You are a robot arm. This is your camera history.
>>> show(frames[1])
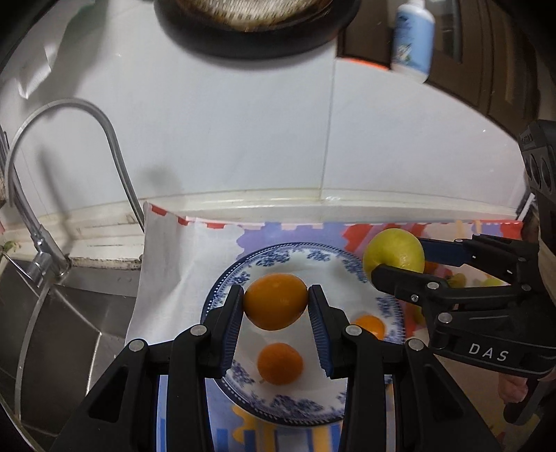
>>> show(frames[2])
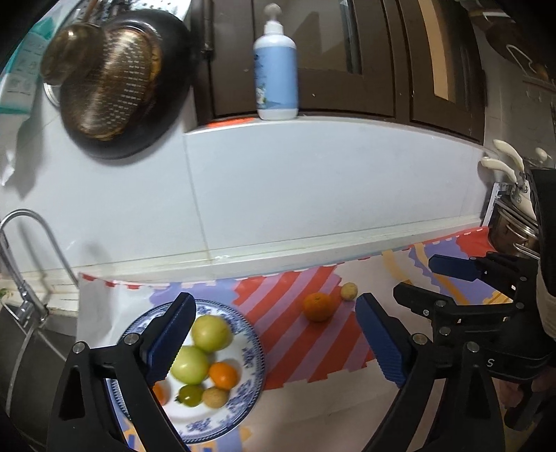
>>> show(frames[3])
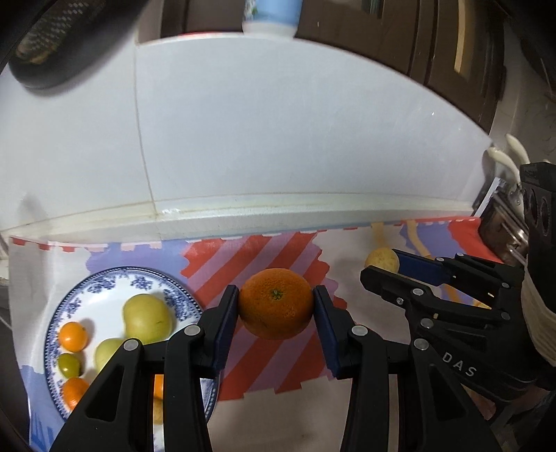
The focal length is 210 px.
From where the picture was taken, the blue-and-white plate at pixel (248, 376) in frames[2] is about 20.6 centimeters away.
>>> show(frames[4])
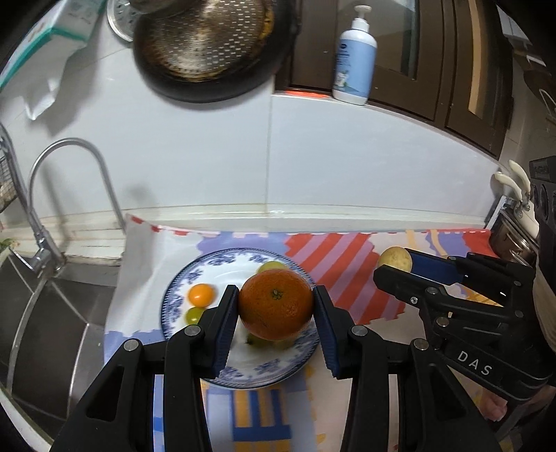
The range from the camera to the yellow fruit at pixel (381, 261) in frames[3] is 14.7 centimeters.
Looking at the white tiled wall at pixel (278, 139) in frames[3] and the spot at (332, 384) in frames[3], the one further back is the white tiled wall at pixel (278, 139) in frames[3].
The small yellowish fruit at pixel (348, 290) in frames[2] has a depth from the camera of 29.8 centimeters.
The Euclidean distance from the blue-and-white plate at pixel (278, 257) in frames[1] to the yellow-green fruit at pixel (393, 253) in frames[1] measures 16.7 centimeters.
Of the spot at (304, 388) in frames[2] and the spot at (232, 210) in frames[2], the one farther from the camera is the spot at (232, 210) in frames[2].
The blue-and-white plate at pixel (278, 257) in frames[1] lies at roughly 27.3 centimeters from the camera.
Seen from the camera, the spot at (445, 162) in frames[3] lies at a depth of 28.2 centimeters.
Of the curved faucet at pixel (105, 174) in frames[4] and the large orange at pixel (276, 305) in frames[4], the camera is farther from the curved faucet.
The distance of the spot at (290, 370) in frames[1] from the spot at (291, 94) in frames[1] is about 28.0 centimeters.
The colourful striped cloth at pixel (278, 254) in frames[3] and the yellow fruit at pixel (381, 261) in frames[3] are 14.6 centimeters apart.
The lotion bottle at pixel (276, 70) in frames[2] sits 22.1 centimeters from the camera.
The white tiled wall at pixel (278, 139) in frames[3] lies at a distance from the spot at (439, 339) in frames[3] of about 22.5 centimeters.
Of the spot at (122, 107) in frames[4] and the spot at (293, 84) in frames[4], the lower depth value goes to the spot at (122, 107) in frames[4].
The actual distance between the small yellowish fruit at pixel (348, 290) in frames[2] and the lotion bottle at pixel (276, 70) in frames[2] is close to 32.9 centimeters.
